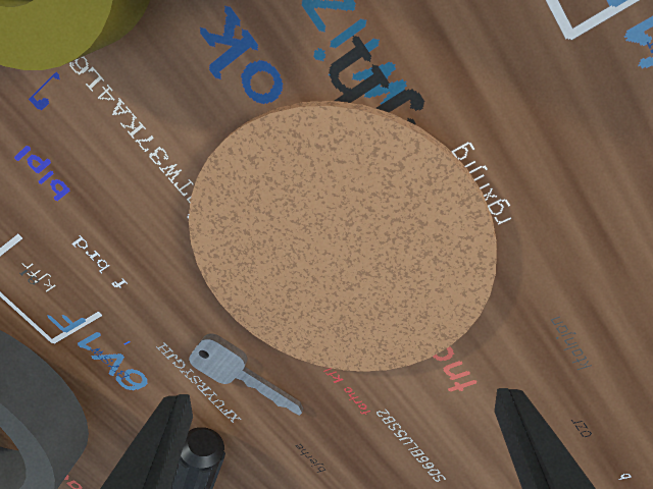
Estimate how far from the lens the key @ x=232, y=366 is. It's about 206 millimeters away.
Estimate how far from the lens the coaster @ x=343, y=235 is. It's about 163 millimeters away.
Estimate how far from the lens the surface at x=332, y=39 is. It's about 138 millimeters away.
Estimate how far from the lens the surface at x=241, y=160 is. It's about 157 millimeters away.
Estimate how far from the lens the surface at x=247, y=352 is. It's about 205 millimeters away.
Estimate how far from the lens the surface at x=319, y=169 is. It's about 153 millimeters away.
